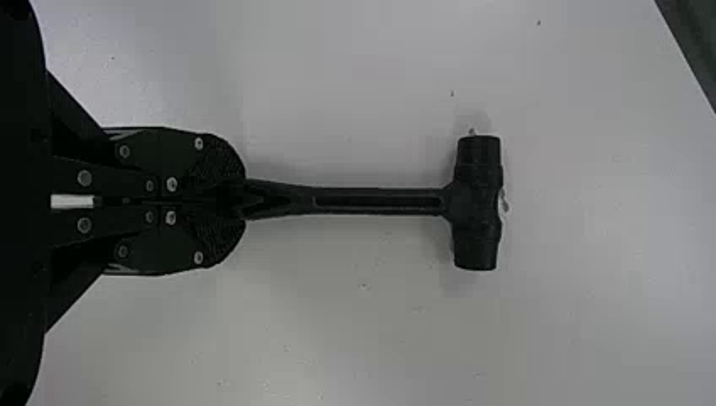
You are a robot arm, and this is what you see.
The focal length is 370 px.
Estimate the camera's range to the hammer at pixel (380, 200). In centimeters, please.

17.9 centimeters.

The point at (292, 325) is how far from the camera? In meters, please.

0.197 meters.

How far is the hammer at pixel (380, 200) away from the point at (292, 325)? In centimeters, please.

8.3 centimeters.

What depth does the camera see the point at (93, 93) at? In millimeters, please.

184 millimeters.

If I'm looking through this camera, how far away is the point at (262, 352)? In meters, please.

0.196 meters.

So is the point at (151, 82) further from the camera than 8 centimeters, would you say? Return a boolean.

True

